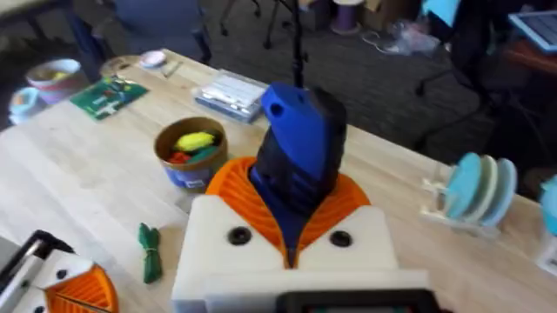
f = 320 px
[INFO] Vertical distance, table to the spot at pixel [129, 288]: 0 in
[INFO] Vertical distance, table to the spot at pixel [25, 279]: 8 in
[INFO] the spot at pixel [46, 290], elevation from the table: 7 in
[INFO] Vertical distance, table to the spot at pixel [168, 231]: 0 in
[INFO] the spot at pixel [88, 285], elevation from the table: 7 in
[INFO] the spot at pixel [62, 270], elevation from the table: 7 in
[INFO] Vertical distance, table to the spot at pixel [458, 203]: 2 in
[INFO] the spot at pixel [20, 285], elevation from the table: 8 in
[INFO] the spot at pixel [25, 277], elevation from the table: 8 in
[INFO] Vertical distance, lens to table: 20 in
